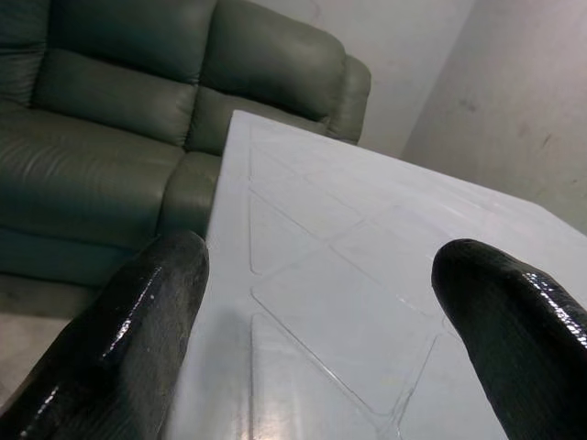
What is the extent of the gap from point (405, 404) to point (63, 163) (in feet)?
3.053

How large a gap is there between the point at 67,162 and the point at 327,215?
75.4 cm

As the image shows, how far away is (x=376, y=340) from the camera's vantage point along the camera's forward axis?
0.235 meters

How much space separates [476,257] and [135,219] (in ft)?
3.013

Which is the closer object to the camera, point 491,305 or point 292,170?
point 491,305

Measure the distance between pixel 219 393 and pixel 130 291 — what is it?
0.113 m

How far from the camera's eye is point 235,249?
0.273m

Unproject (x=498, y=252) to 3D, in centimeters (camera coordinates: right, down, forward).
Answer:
(4.6, 0.8, 8.7)

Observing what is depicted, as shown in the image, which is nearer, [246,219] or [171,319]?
[171,319]

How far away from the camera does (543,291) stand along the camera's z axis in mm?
69

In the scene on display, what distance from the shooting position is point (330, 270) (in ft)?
0.966

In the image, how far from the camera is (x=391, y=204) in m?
0.515

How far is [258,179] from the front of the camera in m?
0.423

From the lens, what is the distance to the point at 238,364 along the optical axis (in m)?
0.179

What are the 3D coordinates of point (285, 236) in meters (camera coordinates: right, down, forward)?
(-0.011, 0.015, 0.320)

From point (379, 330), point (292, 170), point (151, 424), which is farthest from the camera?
point (292, 170)

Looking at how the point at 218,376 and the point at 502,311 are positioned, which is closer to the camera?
the point at 502,311

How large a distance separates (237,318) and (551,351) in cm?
16.7

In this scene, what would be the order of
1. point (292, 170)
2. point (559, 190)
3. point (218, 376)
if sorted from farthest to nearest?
1. point (559, 190)
2. point (292, 170)
3. point (218, 376)

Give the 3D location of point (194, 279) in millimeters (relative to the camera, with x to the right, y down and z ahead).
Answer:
(-25, 15, 91)

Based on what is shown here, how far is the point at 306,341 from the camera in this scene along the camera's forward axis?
213 mm

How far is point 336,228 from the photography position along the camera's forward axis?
0.375m

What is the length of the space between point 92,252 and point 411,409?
94.5 cm
